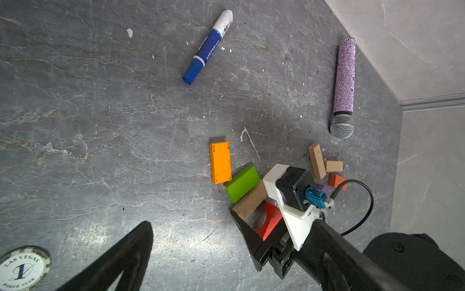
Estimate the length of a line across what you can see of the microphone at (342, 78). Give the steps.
Physical span: about 24.2 cm
Opposite edges: (341, 138), (343, 40)
Apparent span = sqrt((343 - 341)^2 + (138 - 40)^2) = 98 px
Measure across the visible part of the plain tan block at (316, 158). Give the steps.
Physical span: about 7.9 cm
Opposite edges: (313, 144), (321, 178)
Apparent span = sqrt((321 - 313)^2 + (178 - 144)^2) = 35 px
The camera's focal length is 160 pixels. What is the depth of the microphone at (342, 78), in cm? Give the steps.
Distance from the camera = focal length * physical span / apparent span = 160 * 24.2 / 98 = 39.5 cm
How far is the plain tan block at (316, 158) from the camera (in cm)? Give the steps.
Distance from the camera = focal length * physical span / apparent span = 160 * 7.9 / 35 = 36.1 cm
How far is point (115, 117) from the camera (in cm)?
19.6
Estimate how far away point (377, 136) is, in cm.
56.8
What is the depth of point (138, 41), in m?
0.208
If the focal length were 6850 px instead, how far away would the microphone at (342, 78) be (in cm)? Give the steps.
Distance from the camera = focal length * physical span / apparent span = 6850 * 24.2 / 98 = 1691.5 cm
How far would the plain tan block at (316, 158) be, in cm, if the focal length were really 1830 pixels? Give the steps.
Distance from the camera = focal length * physical span / apparent span = 1830 * 7.9 / 35 = 413.1 cm
